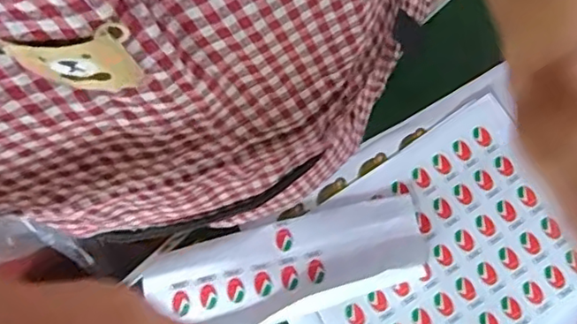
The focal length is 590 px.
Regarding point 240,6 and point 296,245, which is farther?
point 296,245

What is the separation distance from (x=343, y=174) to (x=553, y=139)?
268 mm

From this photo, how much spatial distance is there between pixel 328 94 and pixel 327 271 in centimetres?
20.8

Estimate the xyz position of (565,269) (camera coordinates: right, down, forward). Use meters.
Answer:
(0.229, 0.090, 0.459)

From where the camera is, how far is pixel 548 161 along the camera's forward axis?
0.914ft

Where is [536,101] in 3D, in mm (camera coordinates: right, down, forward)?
(131, -32, 289)

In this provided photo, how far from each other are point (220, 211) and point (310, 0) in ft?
0.67

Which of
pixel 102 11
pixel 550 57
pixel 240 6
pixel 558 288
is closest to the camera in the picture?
pixel 102 11

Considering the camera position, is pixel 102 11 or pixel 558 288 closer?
pixel 102 11

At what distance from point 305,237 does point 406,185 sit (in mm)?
98

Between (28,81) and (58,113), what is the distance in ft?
0.07

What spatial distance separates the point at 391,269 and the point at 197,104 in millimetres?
269

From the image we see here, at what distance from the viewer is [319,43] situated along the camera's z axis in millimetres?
284

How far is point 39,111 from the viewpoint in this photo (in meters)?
0.26

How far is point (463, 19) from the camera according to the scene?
58.6 centimetres

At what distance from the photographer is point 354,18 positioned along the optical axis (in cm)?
27.8

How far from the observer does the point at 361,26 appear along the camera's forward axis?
0.29 m

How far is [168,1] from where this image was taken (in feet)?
0.74

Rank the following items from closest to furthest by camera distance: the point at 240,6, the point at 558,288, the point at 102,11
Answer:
the point at 102,11
the point at 240,6
the point at 558,288

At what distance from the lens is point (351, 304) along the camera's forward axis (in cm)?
50.1

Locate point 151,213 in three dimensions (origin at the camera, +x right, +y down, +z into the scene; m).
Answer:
(-0.081, 0.030, 0.394)

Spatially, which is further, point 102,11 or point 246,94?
point 246,94

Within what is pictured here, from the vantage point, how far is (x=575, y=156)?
10.46 inches
